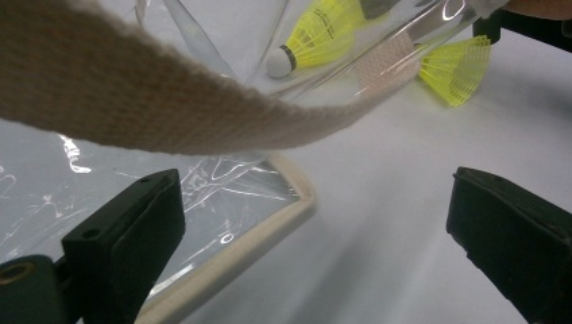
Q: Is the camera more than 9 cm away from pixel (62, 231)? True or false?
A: true
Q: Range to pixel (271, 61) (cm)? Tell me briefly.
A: The camera is separated from pixel (271, 61) by 26.2 cm.
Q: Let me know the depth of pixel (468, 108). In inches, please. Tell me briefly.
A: Pixel (468, 108) appears at a camera distance of 11.4 in.
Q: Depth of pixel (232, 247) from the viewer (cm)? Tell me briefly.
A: Pixel (232, 247) has a depth from the camera of 14.2 cm.
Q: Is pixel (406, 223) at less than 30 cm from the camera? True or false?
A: true
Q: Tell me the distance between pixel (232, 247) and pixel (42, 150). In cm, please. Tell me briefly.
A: The distance from pixel (232, 247) to pixel (42, 150) is 13.6 cm.
